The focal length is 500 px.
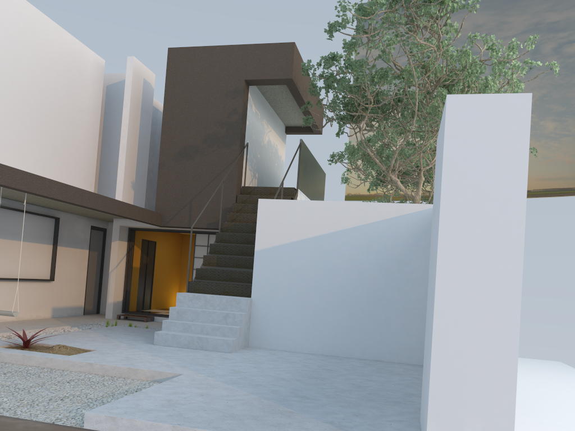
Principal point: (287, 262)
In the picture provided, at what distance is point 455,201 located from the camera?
9.88 ft

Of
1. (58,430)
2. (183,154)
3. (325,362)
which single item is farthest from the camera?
(183,154)

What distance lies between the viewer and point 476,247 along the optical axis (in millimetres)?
2970

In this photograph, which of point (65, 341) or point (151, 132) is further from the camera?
point (151, 132)

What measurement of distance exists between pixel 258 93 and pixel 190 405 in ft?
28.0

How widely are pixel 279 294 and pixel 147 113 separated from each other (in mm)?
6647

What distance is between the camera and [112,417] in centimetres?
346

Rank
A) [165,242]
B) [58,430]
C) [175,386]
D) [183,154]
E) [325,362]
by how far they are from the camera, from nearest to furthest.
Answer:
[175,386]
[58,430]
[325,362]
[183,154]
[165,242]

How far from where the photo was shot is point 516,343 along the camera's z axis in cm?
289

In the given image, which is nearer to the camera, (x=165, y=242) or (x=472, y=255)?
(x=472, y=255)

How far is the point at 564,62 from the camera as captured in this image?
18032 millimetres

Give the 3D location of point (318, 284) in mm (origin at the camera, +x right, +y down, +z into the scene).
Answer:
(448, 329, 7252)

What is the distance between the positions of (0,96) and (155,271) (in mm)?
5278

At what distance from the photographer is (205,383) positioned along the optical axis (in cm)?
472

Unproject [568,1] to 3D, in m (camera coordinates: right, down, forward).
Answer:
(10.26, -9.53, 18.09)

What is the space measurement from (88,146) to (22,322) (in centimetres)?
413

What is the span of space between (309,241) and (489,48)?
13.5 ft

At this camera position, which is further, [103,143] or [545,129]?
[545,129]

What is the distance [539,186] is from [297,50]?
1234 cm

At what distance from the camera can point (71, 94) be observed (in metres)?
10.3

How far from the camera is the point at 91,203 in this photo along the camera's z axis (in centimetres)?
799

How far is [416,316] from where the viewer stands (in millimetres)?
6909

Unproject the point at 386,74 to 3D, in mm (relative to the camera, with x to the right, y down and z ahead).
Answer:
(1576, -2991, 7884)
